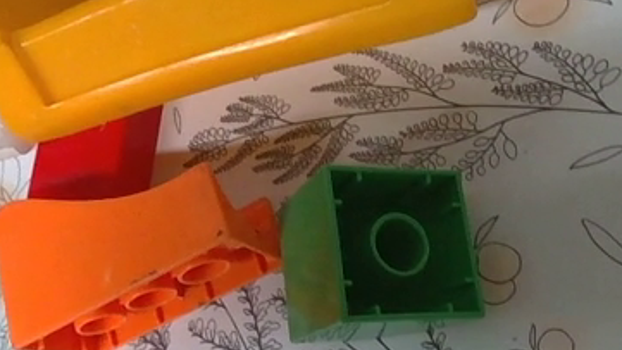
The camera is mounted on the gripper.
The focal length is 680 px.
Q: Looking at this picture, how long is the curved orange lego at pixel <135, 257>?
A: 6.9 cm
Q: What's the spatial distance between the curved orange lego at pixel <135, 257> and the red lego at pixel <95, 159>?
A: 4.5 cm
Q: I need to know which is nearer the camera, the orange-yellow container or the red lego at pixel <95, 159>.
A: The orange-yellow container
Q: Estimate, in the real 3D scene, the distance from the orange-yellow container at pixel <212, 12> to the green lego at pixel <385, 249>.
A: 6.3 cm
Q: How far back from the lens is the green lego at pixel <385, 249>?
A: 14.0 cm
